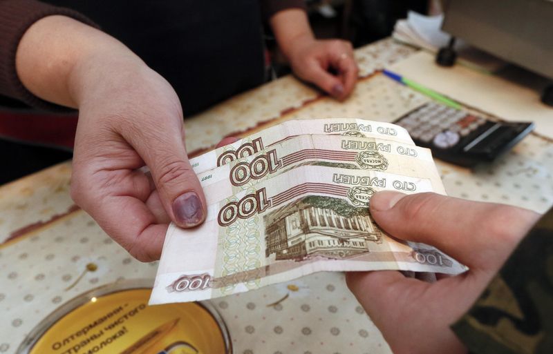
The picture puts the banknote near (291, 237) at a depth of 275 millimeters.
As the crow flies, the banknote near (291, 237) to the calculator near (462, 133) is 251 millimeters.
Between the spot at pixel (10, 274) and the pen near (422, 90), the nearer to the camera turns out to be the spot at pixel (10, 274).
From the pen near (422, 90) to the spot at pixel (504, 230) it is 344 millimeters.
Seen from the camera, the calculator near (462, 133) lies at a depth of 450 millimeters.
